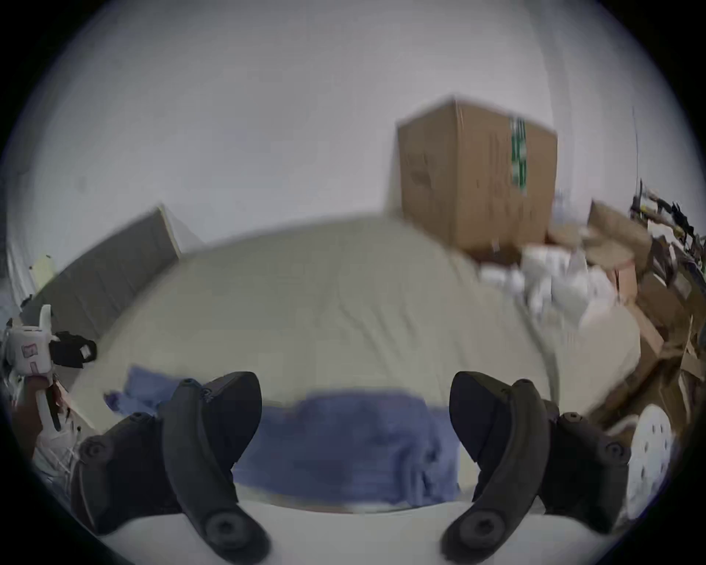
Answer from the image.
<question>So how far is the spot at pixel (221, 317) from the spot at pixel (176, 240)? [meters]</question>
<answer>1.117 meters</answer>
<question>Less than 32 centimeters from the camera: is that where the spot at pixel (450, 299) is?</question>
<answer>No</answer>
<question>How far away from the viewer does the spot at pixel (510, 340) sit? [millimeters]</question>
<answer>330 millimeters</answer>
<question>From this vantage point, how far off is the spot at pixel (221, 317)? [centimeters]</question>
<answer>47.8 centimeters</answer>
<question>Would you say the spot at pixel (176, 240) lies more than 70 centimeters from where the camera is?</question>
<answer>Yes</answer>
